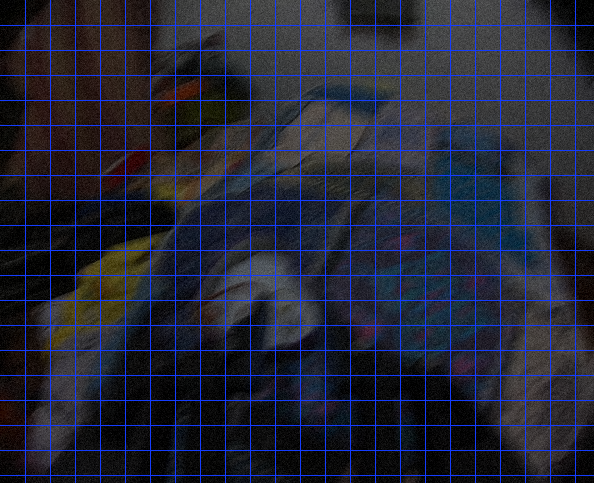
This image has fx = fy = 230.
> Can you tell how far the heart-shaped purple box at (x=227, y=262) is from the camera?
19.2 centimeters.
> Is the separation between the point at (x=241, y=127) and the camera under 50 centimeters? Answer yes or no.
No.
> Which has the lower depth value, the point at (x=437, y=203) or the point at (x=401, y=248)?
The point at (x=401, y=248).
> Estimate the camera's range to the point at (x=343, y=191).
26.3 centimeters.
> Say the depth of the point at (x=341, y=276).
19.4 centimeters.
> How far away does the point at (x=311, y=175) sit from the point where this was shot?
32.2 centimeters.
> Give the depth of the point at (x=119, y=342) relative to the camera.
18.7 centimeters.
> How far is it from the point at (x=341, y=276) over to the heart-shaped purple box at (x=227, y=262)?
10.0 centimeters.
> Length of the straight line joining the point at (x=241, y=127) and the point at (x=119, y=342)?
98.7 centimeters.
